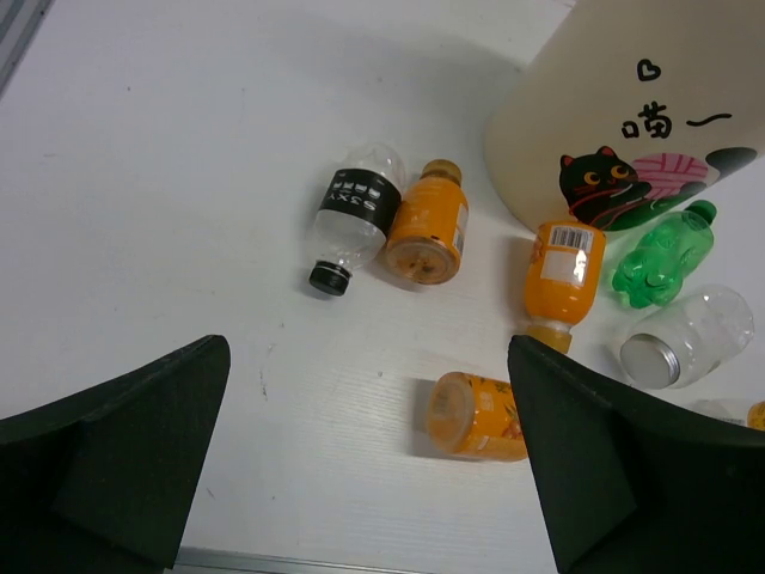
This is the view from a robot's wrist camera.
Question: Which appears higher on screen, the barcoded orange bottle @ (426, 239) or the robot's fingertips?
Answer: The barcoded orange bottle @ (426, 239) is higher in the picture.

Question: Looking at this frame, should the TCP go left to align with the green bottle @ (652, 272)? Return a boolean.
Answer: false

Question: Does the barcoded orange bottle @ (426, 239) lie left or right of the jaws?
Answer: Confirmed: right.

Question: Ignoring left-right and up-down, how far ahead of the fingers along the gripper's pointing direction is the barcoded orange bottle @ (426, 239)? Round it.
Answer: 19 centimetres.

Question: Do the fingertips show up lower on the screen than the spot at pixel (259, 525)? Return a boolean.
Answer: False.

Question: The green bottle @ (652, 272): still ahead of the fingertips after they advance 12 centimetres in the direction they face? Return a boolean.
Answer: true

